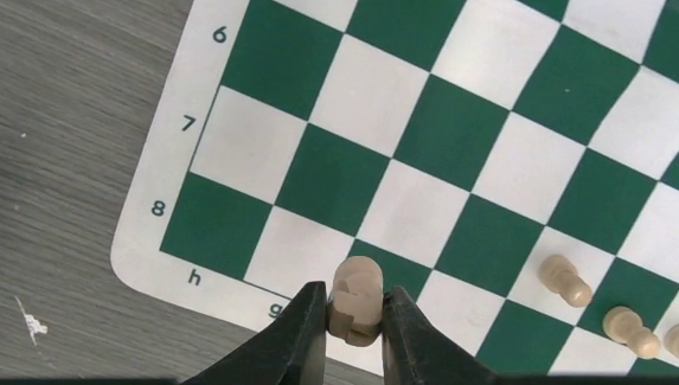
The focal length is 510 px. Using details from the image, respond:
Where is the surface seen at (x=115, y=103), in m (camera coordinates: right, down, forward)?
(-0.088, -0.034, 0.208)

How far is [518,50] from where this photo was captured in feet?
0.660

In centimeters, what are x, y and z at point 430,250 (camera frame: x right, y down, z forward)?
(4.0, 2.5, 22.0)

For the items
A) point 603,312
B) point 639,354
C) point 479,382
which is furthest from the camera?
point 603,312

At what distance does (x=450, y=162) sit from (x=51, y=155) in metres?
0.162

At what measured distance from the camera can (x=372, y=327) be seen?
134mm

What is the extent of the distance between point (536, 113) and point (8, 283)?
234mm

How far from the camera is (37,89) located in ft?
0.679

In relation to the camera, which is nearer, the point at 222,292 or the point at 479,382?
the point at 479,382

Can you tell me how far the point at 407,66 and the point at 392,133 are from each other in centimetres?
2.6

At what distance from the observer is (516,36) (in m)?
0.199

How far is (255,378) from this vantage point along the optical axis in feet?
0.255

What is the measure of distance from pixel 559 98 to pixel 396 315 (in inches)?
5.35

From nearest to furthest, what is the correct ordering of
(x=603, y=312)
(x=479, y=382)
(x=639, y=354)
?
(x=479, y=382)
(x=639, y=354)
(x=603, y=312)

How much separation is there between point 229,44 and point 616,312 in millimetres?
202

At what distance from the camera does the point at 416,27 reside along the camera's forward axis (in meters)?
0.201

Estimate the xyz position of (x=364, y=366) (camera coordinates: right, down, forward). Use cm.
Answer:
(1.2, 8.1, 23.1)

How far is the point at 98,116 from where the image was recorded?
20.9cm

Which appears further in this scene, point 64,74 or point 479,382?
point 64,74

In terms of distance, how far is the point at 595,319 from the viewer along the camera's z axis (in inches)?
8.94

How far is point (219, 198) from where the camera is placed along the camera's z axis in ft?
0.705

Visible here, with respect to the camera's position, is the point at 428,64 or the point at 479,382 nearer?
the point at 479,382

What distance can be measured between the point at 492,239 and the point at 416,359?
143mm
